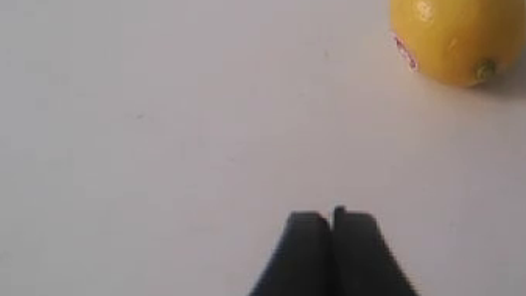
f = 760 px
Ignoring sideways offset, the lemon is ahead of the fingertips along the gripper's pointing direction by 17.4 centimetres.
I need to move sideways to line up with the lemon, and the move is 5.1 centimetres to the right.
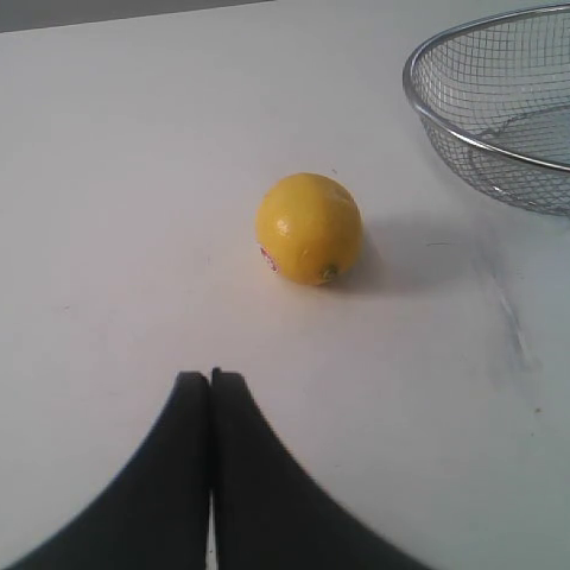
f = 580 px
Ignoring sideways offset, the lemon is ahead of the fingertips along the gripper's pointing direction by 17.5 centimetres.
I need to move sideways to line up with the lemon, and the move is 5.1 centimetres to the right.
